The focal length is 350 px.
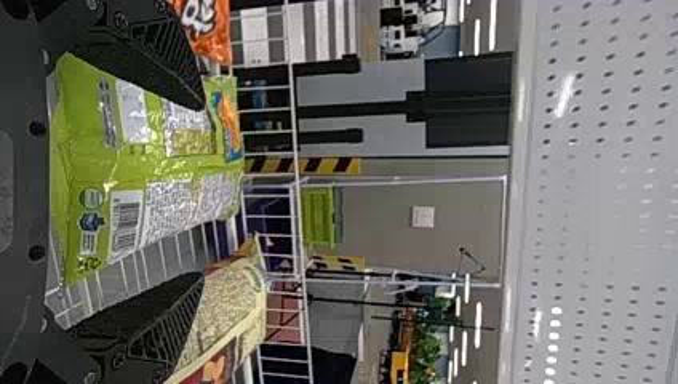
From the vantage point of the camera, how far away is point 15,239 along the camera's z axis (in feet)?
0.271

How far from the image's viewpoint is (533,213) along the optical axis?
379mm

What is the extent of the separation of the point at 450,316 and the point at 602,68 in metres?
8.176

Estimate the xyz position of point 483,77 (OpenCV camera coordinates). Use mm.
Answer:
(537, -420, 1281)

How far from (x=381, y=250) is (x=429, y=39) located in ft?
28.440

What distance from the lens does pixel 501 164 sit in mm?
1988

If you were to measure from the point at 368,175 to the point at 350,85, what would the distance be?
0.573 meters

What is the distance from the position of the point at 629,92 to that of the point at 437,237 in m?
1.813

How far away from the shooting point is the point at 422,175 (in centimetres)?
208.1

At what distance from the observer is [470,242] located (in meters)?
2.046

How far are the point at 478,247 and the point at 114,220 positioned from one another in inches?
81.98

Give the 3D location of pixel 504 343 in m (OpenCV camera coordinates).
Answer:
(0.198, 0.183, 0.412)

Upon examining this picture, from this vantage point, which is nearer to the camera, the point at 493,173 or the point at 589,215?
the point at 589,215

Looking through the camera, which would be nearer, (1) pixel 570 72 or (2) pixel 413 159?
(1) pixel 570 72

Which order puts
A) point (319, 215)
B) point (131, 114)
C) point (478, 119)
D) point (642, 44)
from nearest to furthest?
point (131, 114)
point (642, 44)
point (478, 119)
point (319, 215)

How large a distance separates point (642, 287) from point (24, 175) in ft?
1.664

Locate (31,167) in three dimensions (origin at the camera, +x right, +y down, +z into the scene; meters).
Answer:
(-0.077, -0.006, 0.085)

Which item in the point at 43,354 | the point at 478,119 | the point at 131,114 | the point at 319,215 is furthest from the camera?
the point at 319,215

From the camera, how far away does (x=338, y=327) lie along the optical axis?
6476 mm

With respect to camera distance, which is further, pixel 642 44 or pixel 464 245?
pixel 464 245

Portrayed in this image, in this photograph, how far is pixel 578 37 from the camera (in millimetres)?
338

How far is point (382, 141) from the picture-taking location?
214.3cm

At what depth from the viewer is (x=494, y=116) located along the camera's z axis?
4.088ft
